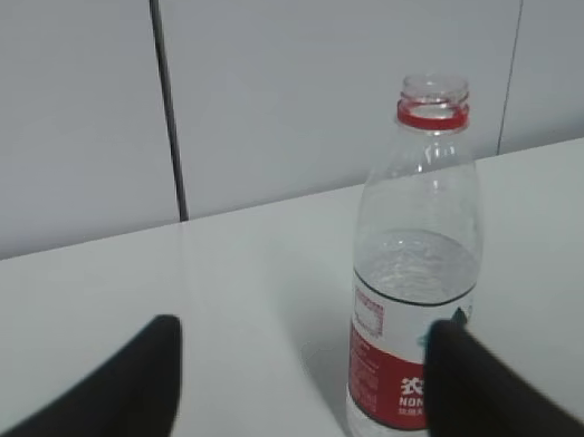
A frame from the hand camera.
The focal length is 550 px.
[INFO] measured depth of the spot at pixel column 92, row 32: 454 millimetres.
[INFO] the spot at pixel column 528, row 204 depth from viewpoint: 544 millimetres.
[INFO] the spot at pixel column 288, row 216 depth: 553 millimetres.
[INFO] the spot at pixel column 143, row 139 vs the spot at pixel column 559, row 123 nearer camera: The spot at pixel column 143, row 139.
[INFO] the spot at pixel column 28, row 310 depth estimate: 444 millimetres.
